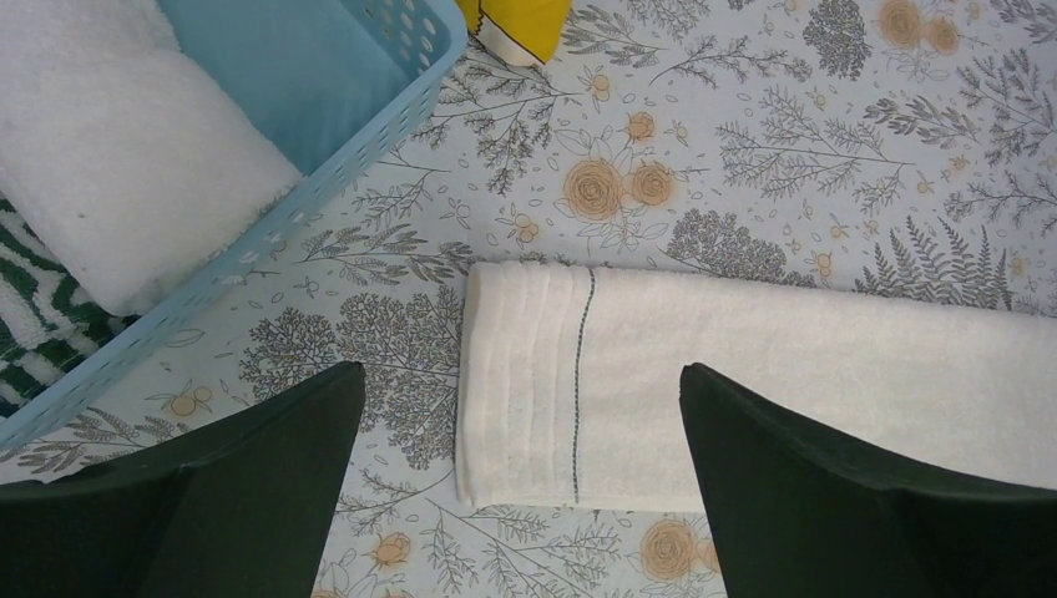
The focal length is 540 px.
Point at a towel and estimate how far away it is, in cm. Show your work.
Position in the image: (145, 173)
Endpoints: (28, 223), (199, 66)
Apparent size = √((199 - 28)² + (223 - 66)²) = 232 px
Actual size ≈ 9.1 cm
Distance = focal length × actual size / apparent size = 540 × 9.1 / 232 = 21.2 cm
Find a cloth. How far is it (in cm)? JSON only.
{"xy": [56, 327], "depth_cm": 22.5}
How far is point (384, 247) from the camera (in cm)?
31.4
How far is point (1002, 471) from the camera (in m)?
0.412
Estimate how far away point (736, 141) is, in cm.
37.1
